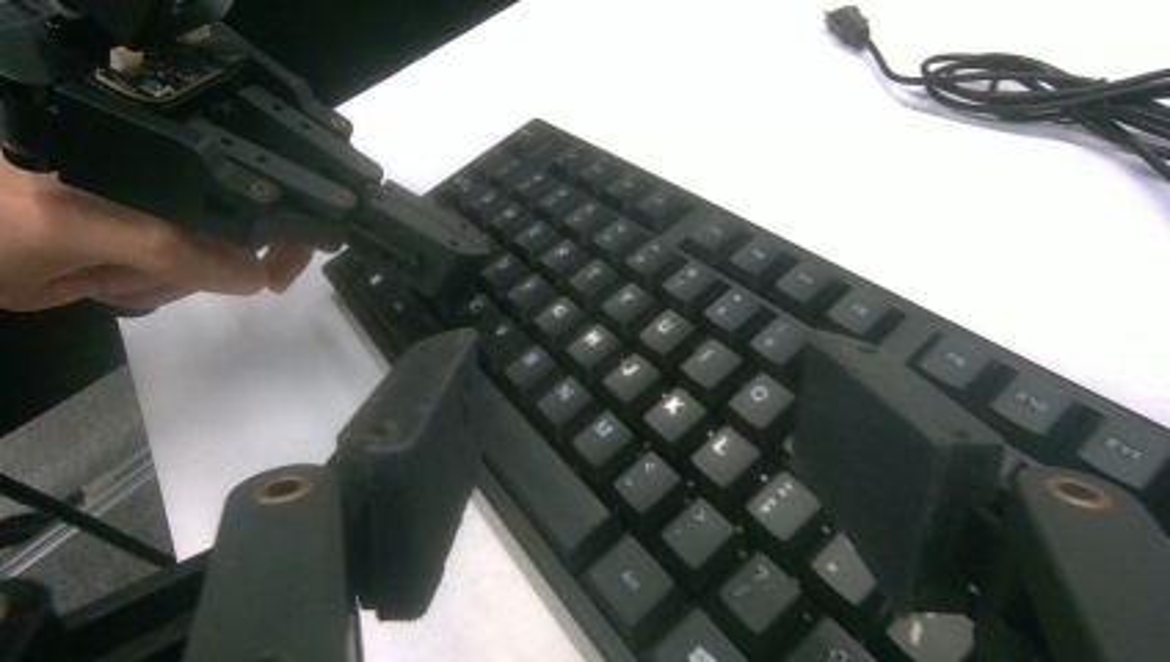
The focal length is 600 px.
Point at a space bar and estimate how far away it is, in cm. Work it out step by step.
Location: (575, 522)
Opposite edges: (510, 495), (556, 456)
Size in the image = sqrt((556 - 510)^2 + (495 - 456)^2) = 60 px
True size: about 1.7 cm
Distance = focal length * true size / size in the image = 600 * 1.7 / 60 = 17.0 cm
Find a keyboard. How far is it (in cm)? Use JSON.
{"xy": [647, 310], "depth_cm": 19.5}
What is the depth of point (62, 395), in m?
1.15
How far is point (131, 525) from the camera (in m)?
1.04
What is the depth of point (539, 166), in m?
0.27
